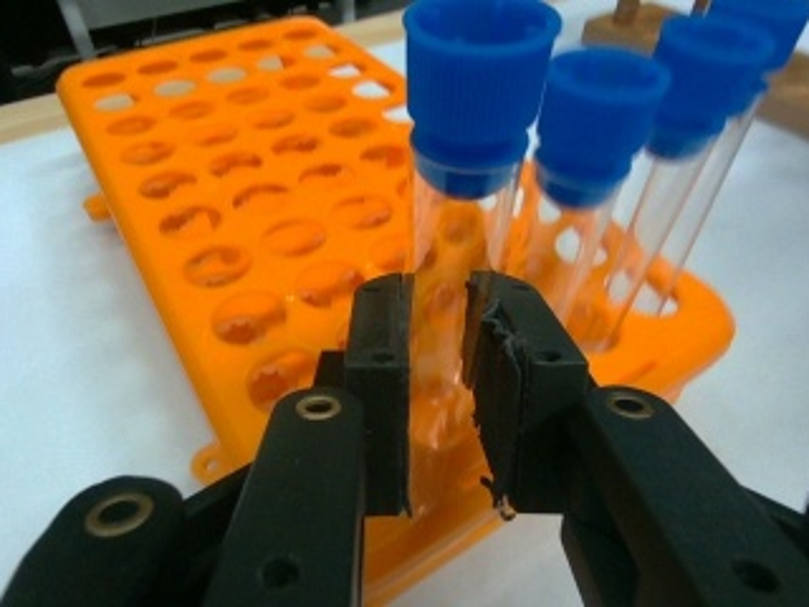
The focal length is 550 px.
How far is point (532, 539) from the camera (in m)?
0.146
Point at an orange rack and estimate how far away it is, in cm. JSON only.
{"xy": [241, 127], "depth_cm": 19.9}
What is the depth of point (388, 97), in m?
0.216
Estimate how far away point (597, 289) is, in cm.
12.3
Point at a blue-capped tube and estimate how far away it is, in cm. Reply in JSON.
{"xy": [714, 51], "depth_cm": 8.0}
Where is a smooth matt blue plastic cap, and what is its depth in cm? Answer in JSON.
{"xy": [608, 84], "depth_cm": 6.6}
